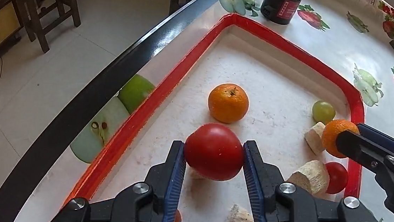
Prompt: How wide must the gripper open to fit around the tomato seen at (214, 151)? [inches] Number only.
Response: 1.2

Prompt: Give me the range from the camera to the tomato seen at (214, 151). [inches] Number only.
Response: 4.3

